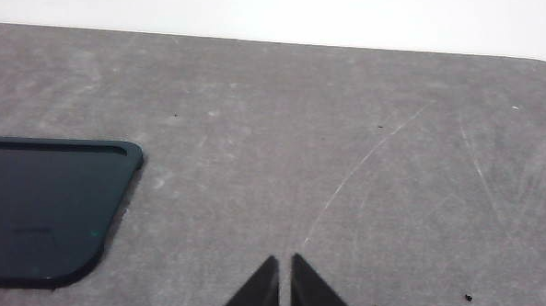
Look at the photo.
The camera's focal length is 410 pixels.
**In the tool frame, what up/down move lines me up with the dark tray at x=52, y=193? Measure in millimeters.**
59 mm down

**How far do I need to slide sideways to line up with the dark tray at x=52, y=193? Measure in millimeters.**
174 mm left

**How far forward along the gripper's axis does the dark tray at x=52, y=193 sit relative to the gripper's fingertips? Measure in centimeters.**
18.4 cm

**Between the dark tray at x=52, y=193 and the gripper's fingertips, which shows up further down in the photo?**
the gripper's fingertips

